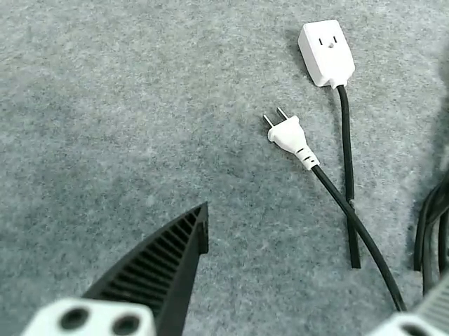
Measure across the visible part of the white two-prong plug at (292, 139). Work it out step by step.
Real size ≈ 2.0 cm
Edges: (279, 146), (305, 133)
Size in pixels = sqrt((305 - 279)^2 + (146 - 133)^2) = 29 px
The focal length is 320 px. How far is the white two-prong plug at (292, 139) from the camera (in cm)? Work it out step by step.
Distance = focal length * real size / size in pixels = 320 * 2.0 / 29 = 22.1 cm
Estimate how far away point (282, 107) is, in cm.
24.0
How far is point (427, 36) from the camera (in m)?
0.273
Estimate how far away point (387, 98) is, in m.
0.246
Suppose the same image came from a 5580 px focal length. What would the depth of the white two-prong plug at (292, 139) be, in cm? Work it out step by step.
Distance = focal length * real size / size in pixels = 5580 * 2.0 / 29 = 384.8 cm
